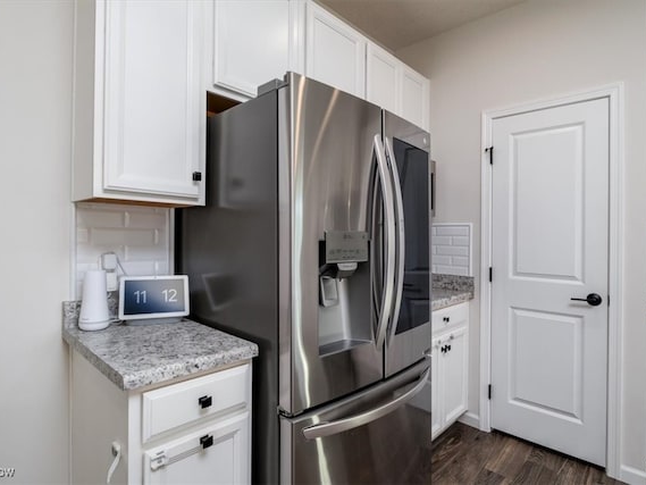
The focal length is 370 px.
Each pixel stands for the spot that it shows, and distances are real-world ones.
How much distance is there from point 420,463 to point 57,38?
2321mm

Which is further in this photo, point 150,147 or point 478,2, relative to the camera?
point 478,2

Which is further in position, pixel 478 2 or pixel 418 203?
pixel 478 2

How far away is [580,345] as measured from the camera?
7.10ft

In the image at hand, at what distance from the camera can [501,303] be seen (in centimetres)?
245

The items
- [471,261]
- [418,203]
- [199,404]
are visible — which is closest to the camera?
[199,404]

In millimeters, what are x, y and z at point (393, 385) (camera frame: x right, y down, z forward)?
(275, 561, 1443)

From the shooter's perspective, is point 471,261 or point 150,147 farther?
point 471,261

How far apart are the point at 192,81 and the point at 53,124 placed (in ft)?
1.89

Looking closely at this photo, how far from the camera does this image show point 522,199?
2.35 meters

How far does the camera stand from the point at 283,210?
1.12 meters

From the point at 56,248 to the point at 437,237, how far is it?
91.8 inches

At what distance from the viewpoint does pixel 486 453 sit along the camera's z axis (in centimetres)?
222

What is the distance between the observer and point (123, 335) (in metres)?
1.27

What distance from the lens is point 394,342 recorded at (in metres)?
1.43

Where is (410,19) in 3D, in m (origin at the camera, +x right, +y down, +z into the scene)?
(0.60, -1.53, 2.54)

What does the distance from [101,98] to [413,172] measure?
1.22 meters

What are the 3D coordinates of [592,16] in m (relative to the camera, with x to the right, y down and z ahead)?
(1.54, -1.29, 2.13)

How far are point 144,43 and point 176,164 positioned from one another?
0.42 metres

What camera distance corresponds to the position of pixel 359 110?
1305mm

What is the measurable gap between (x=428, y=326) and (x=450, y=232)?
1149 mm

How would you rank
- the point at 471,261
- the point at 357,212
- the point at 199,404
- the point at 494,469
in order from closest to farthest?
the point at 199,404, the point at 357,212, the point at 494,469, the point at 471,261

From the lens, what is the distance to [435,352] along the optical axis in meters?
2.12
